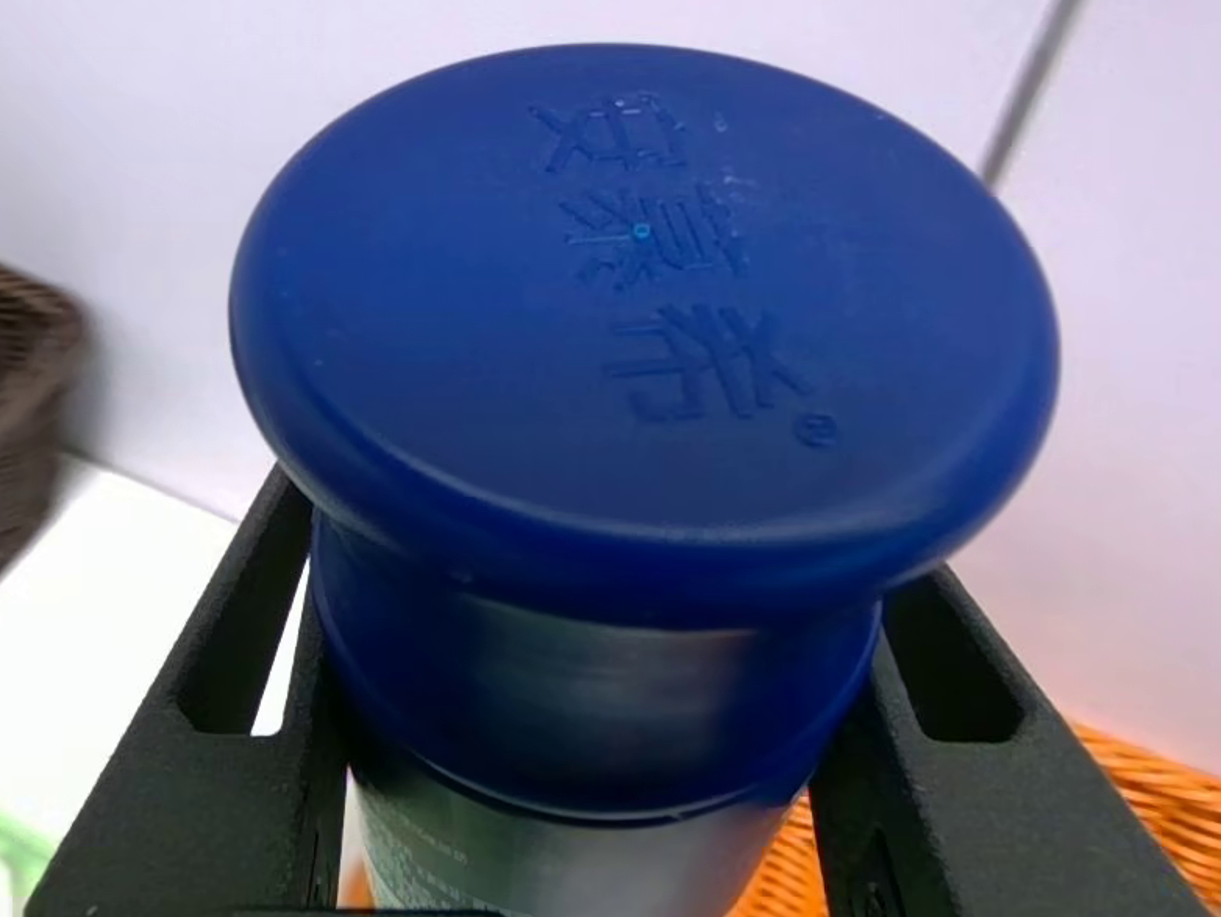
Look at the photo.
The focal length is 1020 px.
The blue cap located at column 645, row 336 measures 51 millimeters across.
